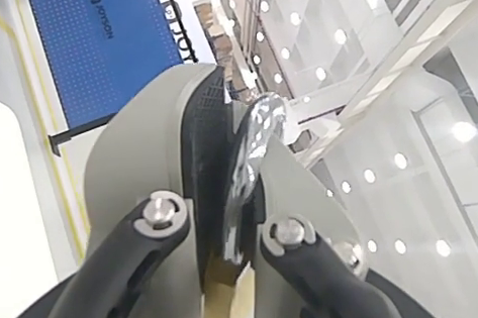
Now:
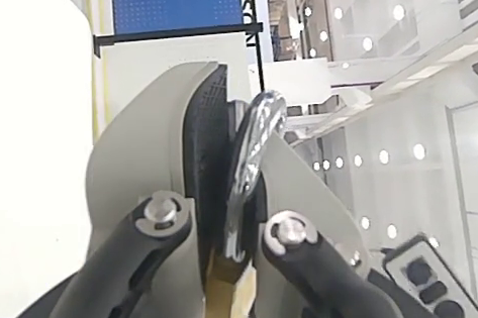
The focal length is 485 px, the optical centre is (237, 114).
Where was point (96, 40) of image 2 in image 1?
[51, 140]
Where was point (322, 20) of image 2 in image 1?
[273, 64]
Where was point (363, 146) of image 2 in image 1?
[346, 172]
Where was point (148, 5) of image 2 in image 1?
[95, 92]
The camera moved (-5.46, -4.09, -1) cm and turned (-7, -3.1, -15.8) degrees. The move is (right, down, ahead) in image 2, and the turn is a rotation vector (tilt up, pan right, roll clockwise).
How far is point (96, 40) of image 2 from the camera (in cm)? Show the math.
Same point in image 1: (51, 140)
Lens distortion: small
With the camera's turn undone = (51, 140) rotated by (7, 3.1, 15.8) degrees = (87, 34)
Disparity in x = 87 - 96 = -9 px, too small to triangulate
Depth by eye: about 353.4 cm
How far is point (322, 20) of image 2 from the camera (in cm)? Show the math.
Same point in image 1: (273, 64)
Lens distortion: small
With the camera's turn undone = (273, 64) rotated by (7, 3.1, 15.8) degrees = (321, 19)
Disparity in x = 321 - 322 = -1 px, too small to triangulate
Depth by eye: about 797.7 cm
